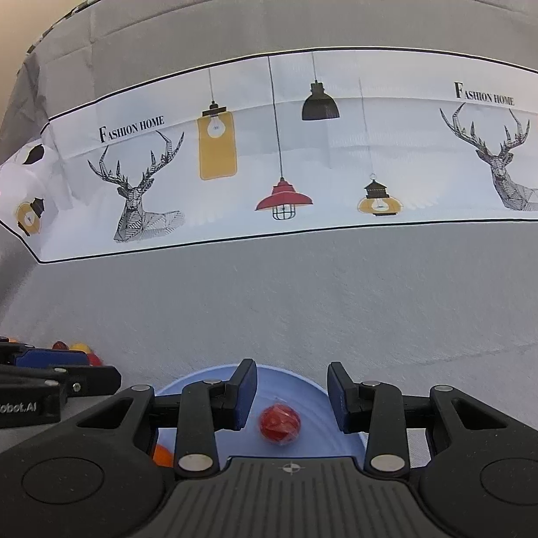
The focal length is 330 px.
### Give me the width of the red fruit, please.
3 cm

